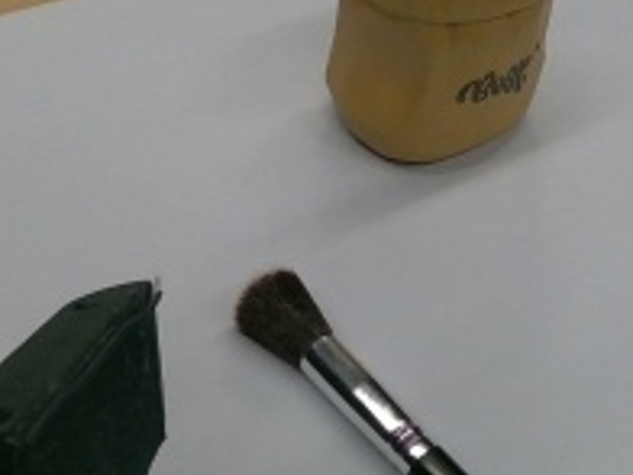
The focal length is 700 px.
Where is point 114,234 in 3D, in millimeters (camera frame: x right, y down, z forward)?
(-71, -1, 254)

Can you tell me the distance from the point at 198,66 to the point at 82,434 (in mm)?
271

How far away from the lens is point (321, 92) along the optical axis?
309 mm

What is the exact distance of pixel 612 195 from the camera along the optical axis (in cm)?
25.9

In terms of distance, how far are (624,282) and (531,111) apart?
96 millimetres

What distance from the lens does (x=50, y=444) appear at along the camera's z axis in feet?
0.225

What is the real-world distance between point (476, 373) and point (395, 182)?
8.8cm

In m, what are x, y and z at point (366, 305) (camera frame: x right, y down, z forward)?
(0.016, 0.022, 0.227)

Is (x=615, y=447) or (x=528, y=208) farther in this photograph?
(x=528, y=208)

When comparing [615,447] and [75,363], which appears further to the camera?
[615,447]

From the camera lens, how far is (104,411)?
0.262 ft

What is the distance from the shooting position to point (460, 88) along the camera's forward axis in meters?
0.247

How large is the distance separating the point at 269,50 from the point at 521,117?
122mm

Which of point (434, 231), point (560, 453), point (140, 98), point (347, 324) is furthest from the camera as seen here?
point (140, 98)

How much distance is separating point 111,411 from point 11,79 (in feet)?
0.919

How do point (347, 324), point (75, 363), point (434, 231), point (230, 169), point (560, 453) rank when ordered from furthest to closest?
point (230, 169) > point (434, 231) > point (347, 324) > point (560, 453) > point (75, 363)

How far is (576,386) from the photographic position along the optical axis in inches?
8.01

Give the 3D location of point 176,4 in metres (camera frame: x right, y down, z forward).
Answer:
(-0.070, -0.116, 0.364)

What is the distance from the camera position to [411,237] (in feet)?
0.813

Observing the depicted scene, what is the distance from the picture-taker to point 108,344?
83 millimetres

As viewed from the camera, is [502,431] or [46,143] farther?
[46,143]

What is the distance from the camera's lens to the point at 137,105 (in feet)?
1.005

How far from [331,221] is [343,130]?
2.03 inches
